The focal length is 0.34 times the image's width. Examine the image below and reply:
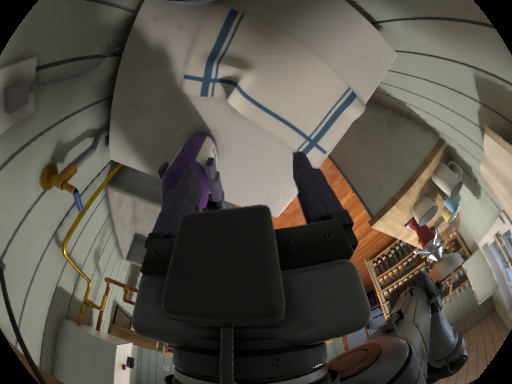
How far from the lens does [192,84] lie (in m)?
0.28

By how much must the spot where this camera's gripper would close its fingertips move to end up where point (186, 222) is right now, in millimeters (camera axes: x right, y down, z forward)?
(-13, 28, -103)

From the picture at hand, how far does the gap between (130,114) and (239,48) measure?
0.918 feet

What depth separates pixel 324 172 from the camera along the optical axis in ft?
4.87

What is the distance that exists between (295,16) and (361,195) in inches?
35.76

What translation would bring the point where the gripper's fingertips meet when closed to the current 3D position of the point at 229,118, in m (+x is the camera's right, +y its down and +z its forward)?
(-0.045, -0.136, 0.186)

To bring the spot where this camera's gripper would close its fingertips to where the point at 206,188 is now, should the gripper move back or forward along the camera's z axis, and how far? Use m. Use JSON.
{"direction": "forward", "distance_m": 0.110}

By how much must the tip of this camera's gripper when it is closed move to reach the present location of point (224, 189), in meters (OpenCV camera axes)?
(-0.074, 0.011, 0.307)

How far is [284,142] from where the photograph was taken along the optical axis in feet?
1.27

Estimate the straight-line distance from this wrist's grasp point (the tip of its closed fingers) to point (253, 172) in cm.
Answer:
27.9

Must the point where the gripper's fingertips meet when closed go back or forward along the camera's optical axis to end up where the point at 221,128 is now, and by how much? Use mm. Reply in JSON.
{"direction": "forward", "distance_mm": 199}

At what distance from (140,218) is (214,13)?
90.6cm

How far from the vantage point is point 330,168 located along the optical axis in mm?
1460

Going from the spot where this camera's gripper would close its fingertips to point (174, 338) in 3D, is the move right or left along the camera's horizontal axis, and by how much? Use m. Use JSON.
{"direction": "left", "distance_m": 0.018}

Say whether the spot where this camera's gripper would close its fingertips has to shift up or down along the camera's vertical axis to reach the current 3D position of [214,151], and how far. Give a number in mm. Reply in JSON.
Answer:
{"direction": "up", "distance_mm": 64}

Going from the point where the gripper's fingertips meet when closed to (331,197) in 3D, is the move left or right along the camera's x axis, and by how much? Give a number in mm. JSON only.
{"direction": "right", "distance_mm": 55}

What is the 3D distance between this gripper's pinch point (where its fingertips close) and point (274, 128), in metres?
0.24

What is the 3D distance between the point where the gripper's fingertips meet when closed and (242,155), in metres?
0.26

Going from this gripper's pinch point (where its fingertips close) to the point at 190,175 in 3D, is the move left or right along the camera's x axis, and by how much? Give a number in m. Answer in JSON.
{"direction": "left", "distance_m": 0.045}

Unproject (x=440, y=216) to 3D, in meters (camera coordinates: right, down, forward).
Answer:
(1.454, 0.193, 0.813)
